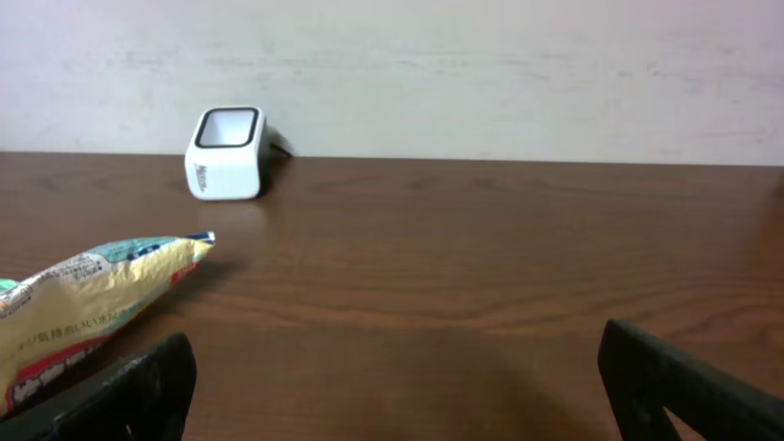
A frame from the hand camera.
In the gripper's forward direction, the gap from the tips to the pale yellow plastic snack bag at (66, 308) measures 5.1 inches.
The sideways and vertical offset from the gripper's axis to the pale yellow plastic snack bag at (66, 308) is 8.0 inches left and 3.3 inches down.
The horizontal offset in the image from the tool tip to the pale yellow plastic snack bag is 8.0 inches left.
